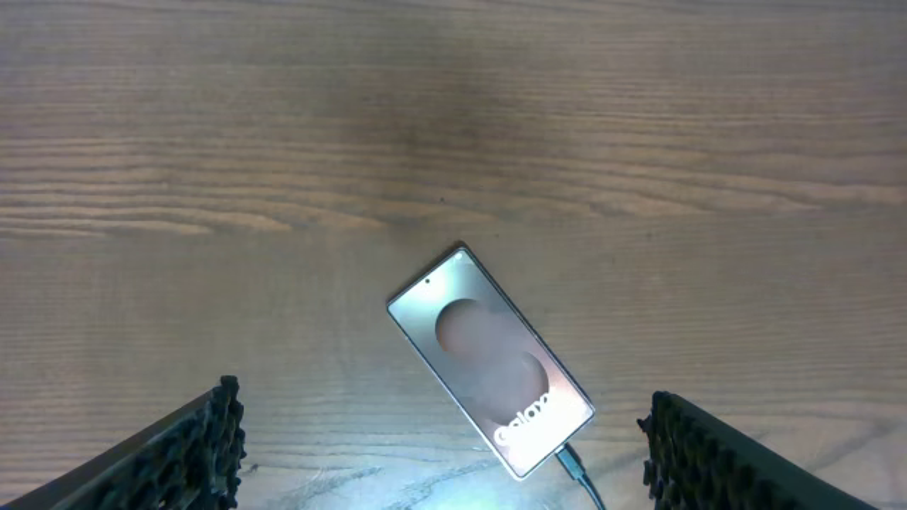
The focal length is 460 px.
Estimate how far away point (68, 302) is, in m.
0.34
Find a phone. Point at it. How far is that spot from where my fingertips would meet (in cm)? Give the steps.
Where the fingertips would meet: at (451, 418), depth: about 9.5 cm
Phone: at (520, 398), depth: about 34.5 cm
Ahead = object depth - fingertip depth = 34.5 - 9.5 = 25.0 cm
Right of the fingertips: about 4.9 cm
Down from the fingertips: about 7.4 cm
Distance = sqrt(ahead^2 + right^2 + down^2) = sqrt(25.0^2 + 4.9^2 + 7.4^2) = 26.5 cm
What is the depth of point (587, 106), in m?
0.40
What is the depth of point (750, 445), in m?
0.07
